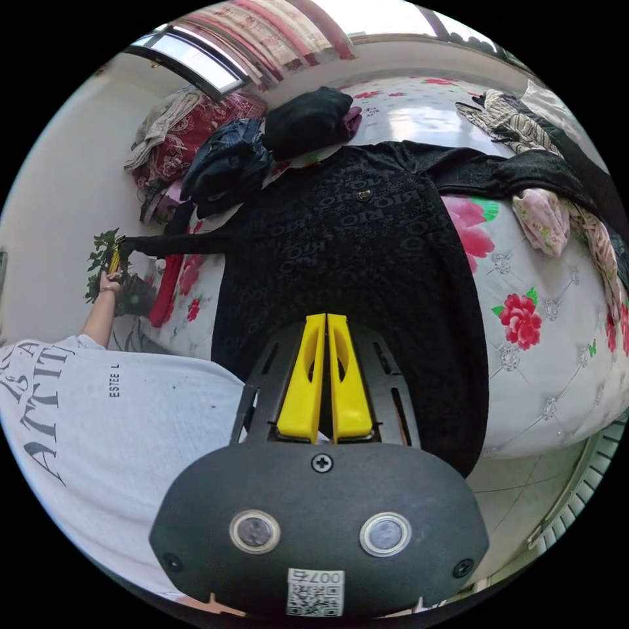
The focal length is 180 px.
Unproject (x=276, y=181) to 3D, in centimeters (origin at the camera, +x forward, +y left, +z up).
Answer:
(45.0, 11.6, 41.4)

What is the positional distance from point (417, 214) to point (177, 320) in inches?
28.50

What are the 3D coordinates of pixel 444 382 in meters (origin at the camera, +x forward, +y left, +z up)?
(0.188, -0.160, -0.076)

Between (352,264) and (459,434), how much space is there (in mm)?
289

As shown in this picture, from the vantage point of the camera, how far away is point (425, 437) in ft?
0.600

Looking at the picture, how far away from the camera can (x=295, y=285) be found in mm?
319

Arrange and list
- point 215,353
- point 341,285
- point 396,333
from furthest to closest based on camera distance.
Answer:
point 215,353 → point 341,285 → point 396,333

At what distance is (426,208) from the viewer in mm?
231

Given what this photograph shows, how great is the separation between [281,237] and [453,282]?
33.2 centimetres

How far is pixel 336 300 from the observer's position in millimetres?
280

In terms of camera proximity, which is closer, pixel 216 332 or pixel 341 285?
pixel 341 285

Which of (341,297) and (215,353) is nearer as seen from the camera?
(341,297)

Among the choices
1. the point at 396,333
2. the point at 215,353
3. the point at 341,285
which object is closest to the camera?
the point at 396,333

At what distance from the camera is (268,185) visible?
465 mm

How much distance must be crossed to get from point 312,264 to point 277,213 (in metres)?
0.203

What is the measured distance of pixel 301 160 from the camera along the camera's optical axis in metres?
0.439

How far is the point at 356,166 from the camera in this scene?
329 mm

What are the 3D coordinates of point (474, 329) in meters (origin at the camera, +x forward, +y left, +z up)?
(0.177, -0.196, -0.010)

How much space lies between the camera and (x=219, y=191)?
50.7 centimetres

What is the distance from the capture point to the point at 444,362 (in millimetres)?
193

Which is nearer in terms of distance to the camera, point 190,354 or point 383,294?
point 383,294

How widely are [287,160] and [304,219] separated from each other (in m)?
0.352

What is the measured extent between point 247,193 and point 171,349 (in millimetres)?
580
